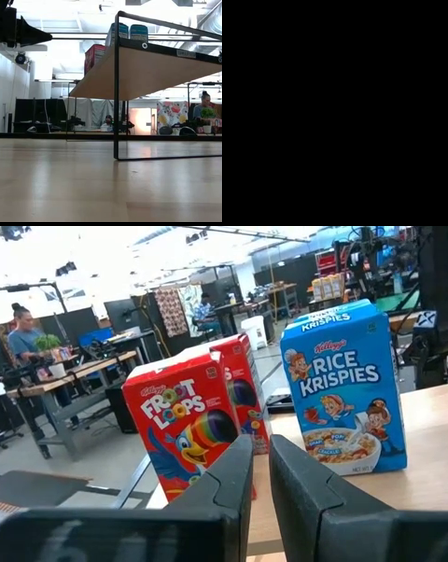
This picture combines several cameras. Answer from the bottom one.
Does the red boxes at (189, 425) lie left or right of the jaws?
Left!
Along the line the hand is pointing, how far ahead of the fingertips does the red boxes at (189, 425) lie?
It's 10.6 cm.
